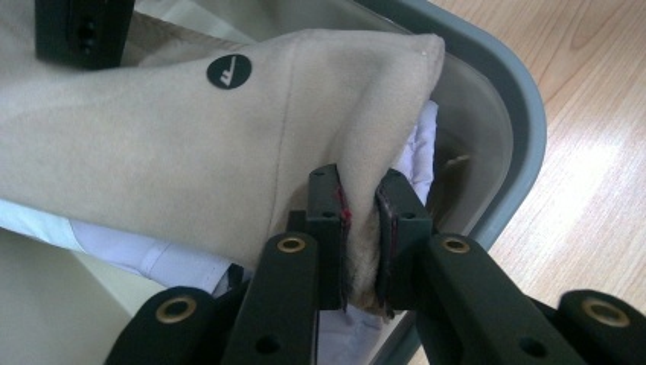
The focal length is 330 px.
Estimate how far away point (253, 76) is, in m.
0.096
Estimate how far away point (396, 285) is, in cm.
8.0
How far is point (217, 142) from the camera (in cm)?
9.8
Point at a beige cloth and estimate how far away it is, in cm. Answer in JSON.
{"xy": [151, 154], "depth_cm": 9.7}
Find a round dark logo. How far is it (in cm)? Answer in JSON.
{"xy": [229, 69], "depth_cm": 9.6}
